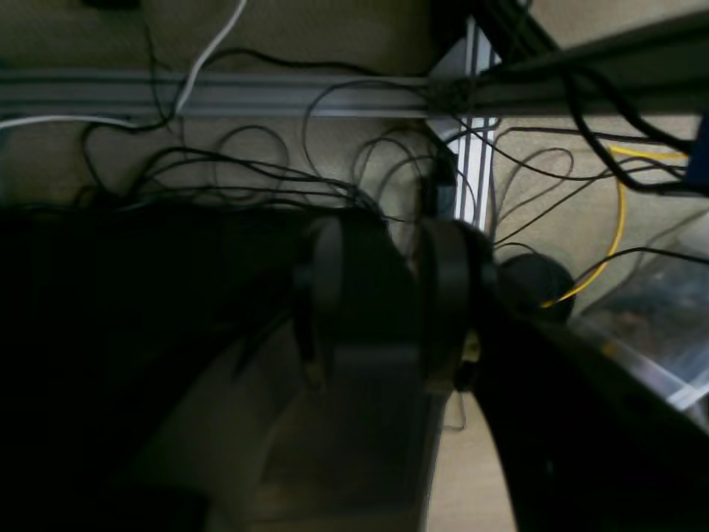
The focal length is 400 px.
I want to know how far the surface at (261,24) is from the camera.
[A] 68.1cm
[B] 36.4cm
B
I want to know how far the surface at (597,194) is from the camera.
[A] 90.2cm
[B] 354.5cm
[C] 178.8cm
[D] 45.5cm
D
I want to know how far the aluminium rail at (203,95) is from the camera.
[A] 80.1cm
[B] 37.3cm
B
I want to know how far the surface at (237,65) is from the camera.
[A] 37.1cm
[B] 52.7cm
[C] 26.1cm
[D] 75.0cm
A
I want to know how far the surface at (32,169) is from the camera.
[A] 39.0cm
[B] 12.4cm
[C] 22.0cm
A
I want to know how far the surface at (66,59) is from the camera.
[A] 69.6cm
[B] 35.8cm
B
